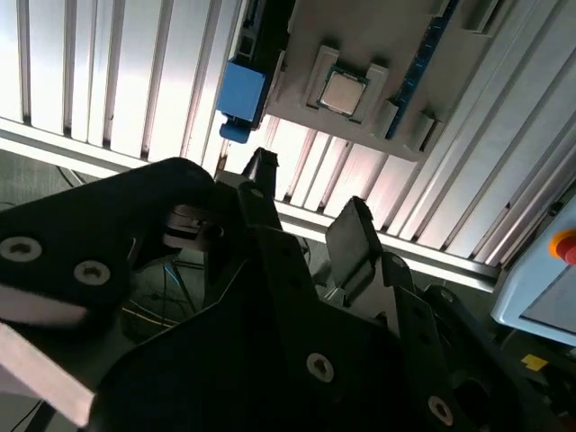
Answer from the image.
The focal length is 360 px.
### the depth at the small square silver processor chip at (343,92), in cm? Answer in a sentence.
From the lens, the small square silver processor chip at (343,92) is about 32.2 cm away.

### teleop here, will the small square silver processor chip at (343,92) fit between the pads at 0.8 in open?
No.

